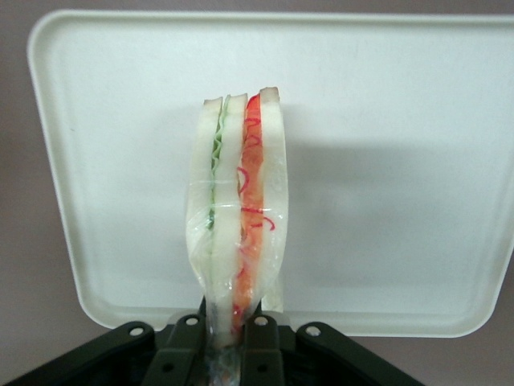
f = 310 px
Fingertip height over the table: 10.9 cm
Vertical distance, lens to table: 24.6 cm
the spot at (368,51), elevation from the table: 0.0 cm
